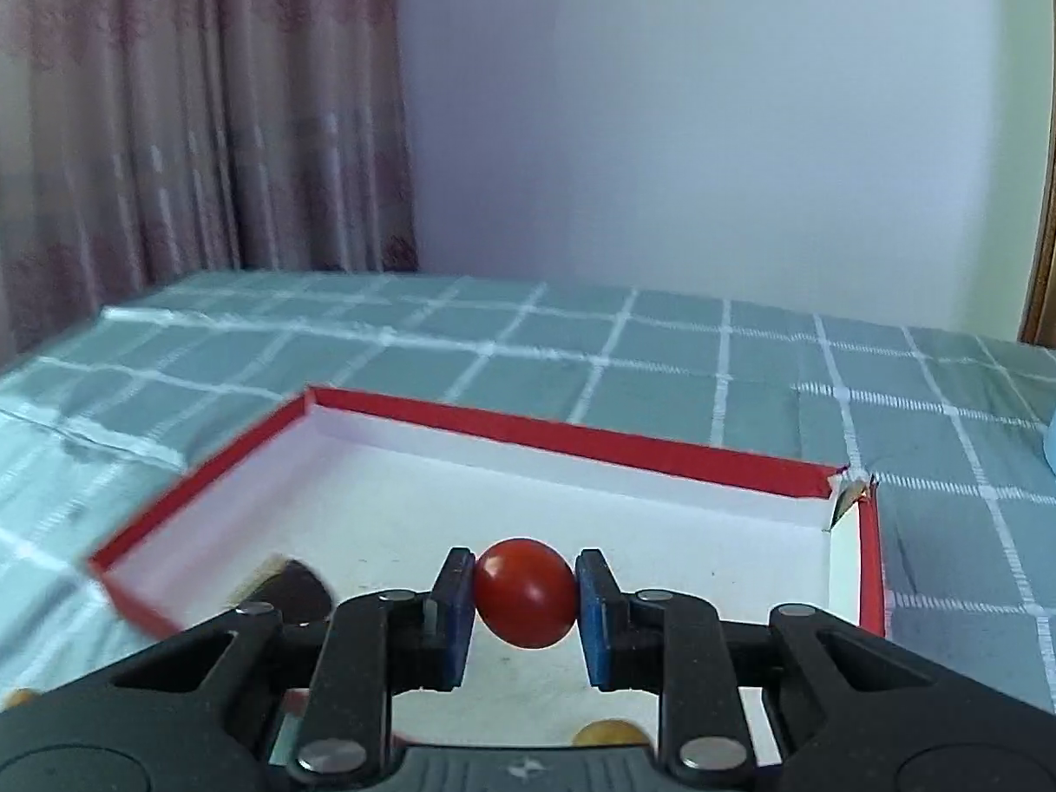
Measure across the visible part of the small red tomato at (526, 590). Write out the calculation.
Real size ~ 2.2 cm
Opposite edges: (526, 539), (526, 649)
Size in the image = 649 - 539 = 110 px
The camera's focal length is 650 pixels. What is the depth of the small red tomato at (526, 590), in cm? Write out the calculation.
Distance from the camera = focal length * real size / size in the image = 650 * 2.2 / 110 = 13.0 cm
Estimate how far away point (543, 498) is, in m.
0.333
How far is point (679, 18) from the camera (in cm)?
91.4
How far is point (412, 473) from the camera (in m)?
0.357
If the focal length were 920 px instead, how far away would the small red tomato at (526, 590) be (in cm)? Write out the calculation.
Distance from the camera = focal length * real size / size in the image = 920 * 2.2 / 110 = 18.4 cm
